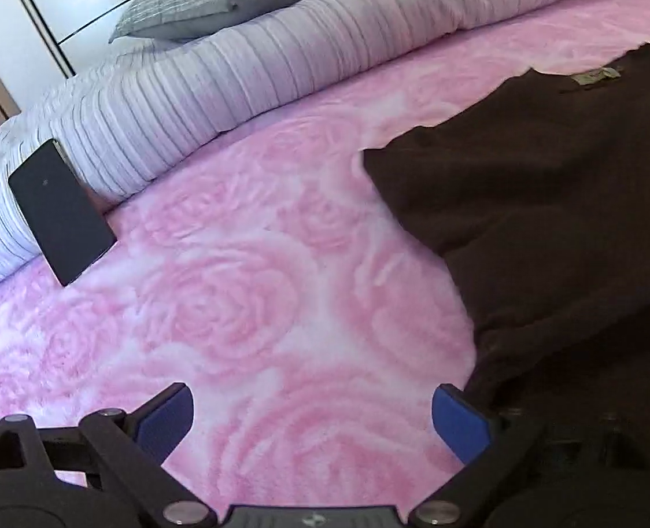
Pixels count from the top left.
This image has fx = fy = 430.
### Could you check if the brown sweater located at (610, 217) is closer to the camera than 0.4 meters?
Yes

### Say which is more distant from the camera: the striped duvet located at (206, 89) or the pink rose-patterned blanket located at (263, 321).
The striped duvet

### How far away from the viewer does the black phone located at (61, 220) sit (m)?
0.370 meters

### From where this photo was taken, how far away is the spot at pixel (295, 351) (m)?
0.205 meters

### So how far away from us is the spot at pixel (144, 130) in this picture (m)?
0.398 meters

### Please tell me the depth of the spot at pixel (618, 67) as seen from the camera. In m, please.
0.299 meters

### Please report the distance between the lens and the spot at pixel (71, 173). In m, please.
0.378 meters

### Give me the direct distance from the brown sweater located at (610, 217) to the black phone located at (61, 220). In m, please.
0.450 meters

